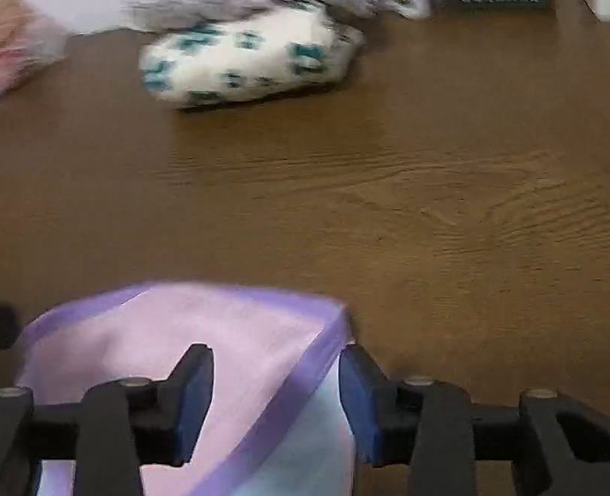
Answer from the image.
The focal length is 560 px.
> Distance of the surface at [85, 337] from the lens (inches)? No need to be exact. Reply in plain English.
Roughly 10in.
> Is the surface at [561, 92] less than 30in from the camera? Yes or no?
yes
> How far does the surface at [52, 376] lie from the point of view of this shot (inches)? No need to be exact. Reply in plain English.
9in or so.
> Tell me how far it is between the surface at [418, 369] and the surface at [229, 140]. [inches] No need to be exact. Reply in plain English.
Roughly 9in in a straight line.
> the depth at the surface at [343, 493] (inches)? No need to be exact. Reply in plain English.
The camera is 7in from the surface at [343, 493].
